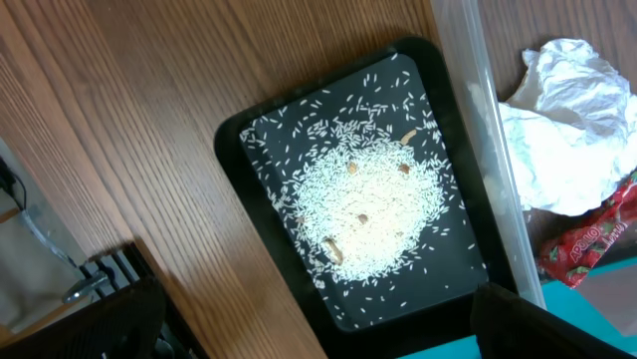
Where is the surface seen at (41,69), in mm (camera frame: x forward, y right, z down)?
(288, -251, -100)

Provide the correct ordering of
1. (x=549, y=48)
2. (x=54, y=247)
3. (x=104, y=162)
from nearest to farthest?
(x=549, y=48), (x=104, y=162), (x=54, y=247)

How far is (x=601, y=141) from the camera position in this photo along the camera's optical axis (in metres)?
0.22

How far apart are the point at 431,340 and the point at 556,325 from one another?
290mm

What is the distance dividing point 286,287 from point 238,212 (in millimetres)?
97

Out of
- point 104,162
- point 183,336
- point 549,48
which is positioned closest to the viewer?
point 549,48

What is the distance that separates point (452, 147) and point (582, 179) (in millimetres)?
96

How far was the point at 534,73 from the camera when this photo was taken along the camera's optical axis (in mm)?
249

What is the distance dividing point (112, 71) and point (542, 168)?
0.36 metres

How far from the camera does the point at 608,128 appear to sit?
0.22 m

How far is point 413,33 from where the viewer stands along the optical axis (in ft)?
0.86

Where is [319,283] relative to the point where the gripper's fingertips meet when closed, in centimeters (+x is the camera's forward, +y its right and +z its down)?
(24.4, 0.1, 7.4)

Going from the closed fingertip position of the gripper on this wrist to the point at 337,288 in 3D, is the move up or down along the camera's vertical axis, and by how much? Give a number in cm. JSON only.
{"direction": "down", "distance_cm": 8.0}

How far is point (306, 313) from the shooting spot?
338mm

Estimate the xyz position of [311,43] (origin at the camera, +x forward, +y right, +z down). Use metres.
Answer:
(0.270, -0.007, -0.114)

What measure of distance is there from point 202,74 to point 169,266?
0.20m

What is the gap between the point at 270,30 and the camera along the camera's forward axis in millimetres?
268

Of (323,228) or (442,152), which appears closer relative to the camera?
(442,152)

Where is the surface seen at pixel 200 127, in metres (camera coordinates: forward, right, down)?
(0.297, -0.110, -0.049)

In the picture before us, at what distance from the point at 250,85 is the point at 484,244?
267 mm

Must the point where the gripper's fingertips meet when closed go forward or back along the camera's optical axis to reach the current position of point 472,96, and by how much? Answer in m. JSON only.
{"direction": "forward", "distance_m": 0.131}

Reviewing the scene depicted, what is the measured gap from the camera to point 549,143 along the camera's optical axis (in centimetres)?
22.2

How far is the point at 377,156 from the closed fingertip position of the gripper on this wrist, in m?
0.21

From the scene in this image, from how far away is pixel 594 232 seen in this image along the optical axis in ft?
0.88

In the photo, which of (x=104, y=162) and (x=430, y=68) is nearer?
(x=430, y=68)

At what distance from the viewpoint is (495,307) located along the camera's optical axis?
0.275 ft
